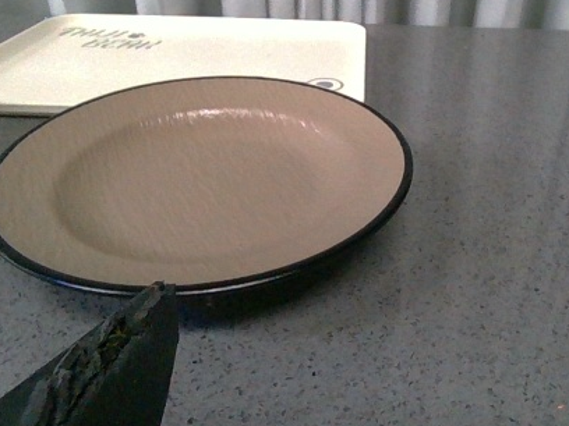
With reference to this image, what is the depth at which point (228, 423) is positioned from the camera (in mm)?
227

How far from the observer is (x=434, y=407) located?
0.227 metres

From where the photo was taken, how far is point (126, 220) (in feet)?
1.023

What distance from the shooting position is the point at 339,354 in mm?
252

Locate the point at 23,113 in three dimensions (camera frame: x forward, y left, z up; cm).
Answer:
(47.9, 21.6, 8.4)

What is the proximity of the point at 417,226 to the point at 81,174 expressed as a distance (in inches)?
7.74

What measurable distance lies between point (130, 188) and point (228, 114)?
87 millimetres

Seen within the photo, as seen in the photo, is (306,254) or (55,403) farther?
(306,254)

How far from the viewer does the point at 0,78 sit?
548 mm

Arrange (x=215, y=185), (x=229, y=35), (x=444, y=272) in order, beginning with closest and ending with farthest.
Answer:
(x=444, y=272), (x=215, y=185), (x=229, y=35)

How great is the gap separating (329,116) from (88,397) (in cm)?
30.1

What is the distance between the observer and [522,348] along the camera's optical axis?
248 mm

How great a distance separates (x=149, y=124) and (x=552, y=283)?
0.263 metres

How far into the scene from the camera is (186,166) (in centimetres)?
35.3

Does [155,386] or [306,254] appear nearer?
[155,386]

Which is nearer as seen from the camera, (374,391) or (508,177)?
(374,391)

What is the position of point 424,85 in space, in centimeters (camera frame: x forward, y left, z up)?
(52.3, -13.6, 12.4)

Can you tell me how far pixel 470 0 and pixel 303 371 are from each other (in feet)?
2.043

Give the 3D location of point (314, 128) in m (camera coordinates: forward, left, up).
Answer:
(0.360, -0.020, 0.055)

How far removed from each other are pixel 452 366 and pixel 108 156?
0.755ft

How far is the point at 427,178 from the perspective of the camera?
37.5 centimetres

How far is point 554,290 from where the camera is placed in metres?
0.279

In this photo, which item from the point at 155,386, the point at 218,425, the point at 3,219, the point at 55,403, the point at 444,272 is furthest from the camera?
the point at 444,272
